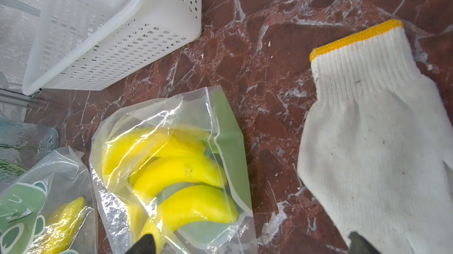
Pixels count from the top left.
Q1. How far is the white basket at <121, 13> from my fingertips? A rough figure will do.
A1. approximately 9 inches

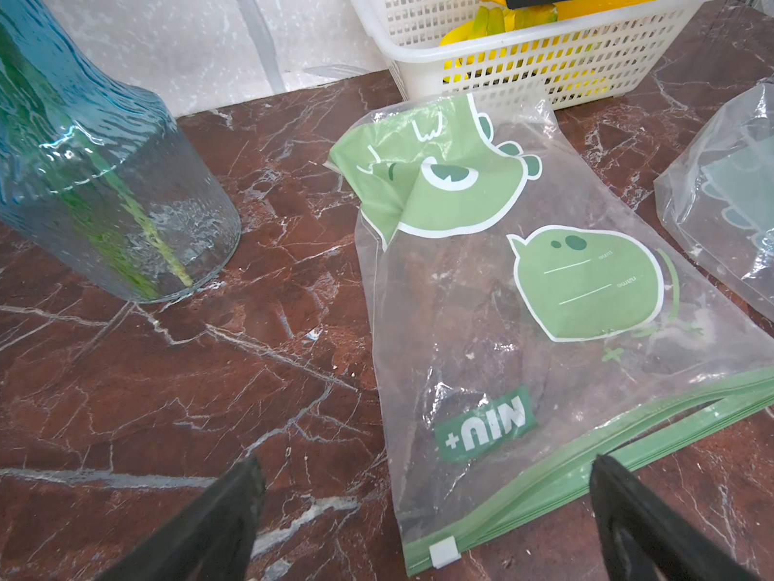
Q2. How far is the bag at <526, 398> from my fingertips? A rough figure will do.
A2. approximately 6 inches

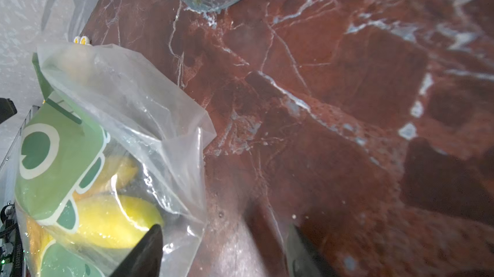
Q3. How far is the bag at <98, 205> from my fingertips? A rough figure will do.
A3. approximately 4 inches

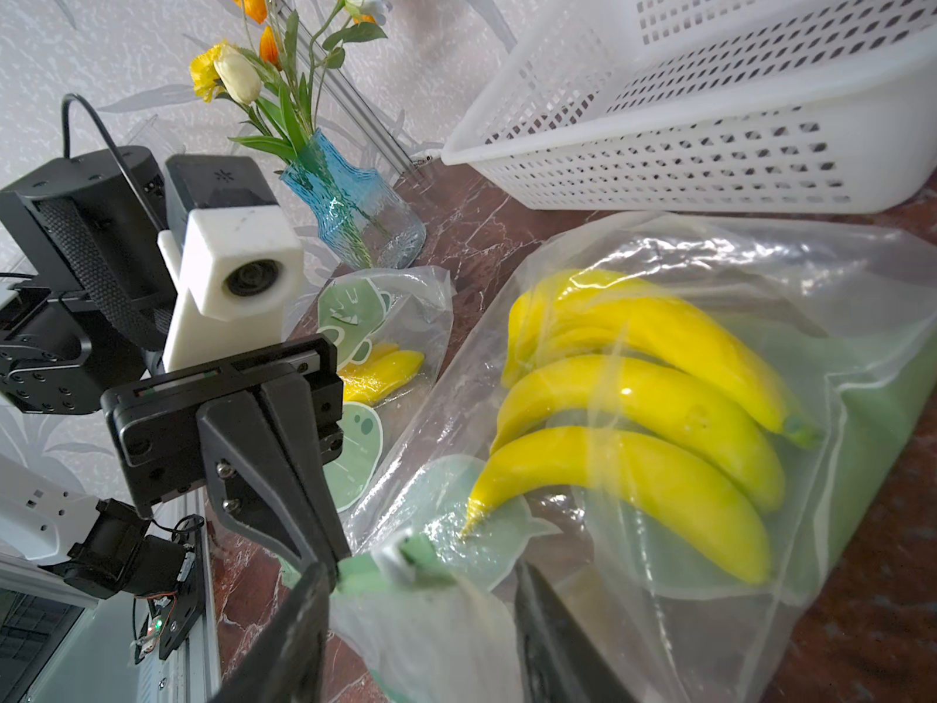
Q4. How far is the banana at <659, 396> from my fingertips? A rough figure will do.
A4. approximately 6 inches

